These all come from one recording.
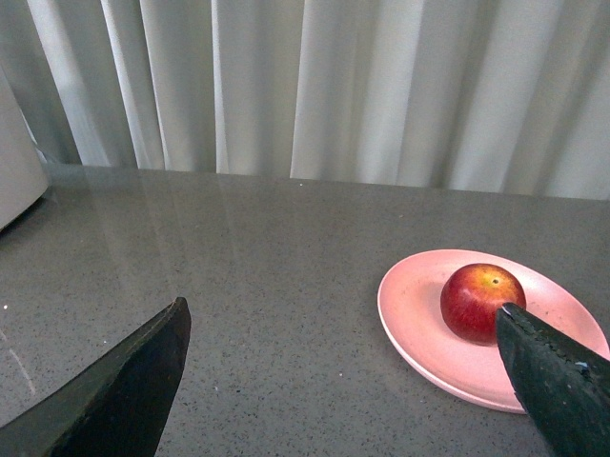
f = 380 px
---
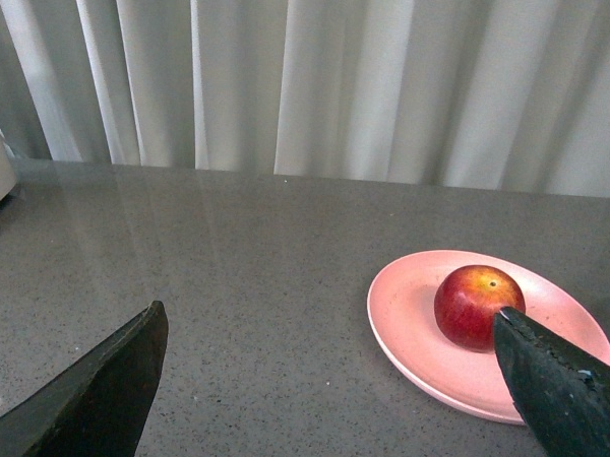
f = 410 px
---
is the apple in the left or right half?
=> right
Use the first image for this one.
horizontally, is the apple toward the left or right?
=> right
